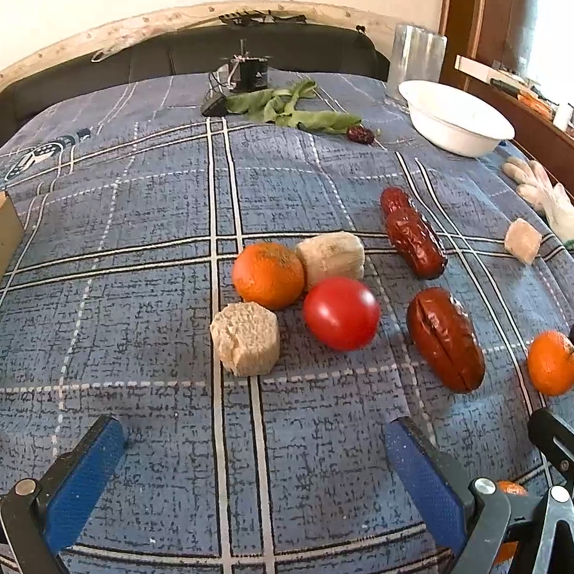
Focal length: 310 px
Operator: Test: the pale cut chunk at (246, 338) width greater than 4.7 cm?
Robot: nope
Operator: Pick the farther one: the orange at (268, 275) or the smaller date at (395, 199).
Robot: smaller date
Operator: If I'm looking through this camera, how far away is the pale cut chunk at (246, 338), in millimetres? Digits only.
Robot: 115
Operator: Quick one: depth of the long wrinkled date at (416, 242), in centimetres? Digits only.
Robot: 14.3
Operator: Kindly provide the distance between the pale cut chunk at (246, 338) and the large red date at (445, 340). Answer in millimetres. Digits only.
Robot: 80
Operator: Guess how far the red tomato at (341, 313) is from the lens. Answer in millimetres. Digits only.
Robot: 114
